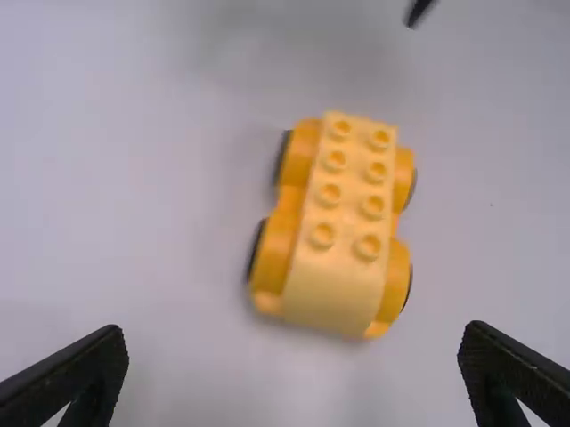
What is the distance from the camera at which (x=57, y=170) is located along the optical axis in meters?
0.157

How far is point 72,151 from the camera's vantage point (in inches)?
6.41

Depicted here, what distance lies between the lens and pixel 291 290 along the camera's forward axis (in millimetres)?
117

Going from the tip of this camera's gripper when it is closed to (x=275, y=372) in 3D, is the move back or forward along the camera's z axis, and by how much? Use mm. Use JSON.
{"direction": "forward", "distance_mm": 38}

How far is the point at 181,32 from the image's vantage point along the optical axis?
0.696ft

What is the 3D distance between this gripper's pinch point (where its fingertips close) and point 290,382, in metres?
0.047

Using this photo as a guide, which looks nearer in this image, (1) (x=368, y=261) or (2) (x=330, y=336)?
(1) (x=368, y=261)

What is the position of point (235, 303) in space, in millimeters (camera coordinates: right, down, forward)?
(-23, 36, 142)

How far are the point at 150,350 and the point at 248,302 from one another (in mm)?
41

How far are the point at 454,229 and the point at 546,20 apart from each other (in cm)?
23.7

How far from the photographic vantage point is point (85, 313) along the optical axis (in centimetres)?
13.2

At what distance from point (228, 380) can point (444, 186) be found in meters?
0.144

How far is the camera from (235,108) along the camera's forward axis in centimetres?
19.0

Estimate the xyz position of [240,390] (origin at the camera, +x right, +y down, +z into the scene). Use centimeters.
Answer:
(-2.0, 6.4, 12.8)

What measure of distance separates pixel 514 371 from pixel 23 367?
150mm

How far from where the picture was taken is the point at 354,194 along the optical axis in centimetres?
12.7

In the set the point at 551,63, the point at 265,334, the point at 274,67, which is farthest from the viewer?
the point at 551,63

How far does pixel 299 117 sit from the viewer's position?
19.4 centimetres

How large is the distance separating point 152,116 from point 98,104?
0.093 feet

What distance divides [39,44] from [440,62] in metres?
0.246

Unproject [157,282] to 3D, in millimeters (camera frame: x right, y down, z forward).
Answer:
(-55, 27, 141)

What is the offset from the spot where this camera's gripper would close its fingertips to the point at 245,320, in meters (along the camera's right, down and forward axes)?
(-0.020, 0.007, 0.045)

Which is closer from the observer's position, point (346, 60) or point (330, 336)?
point (330, 336)

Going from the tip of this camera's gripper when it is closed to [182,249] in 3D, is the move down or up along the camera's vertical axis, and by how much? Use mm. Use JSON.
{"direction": "up", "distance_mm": 20}

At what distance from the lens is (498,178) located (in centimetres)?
19.6

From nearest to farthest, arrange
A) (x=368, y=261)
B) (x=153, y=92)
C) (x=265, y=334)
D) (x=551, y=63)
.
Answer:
(x=368, y=261)
(x=265, y=334)
(x=153, y=92)
(x=551, y=63)

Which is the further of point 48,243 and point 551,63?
point 551,63
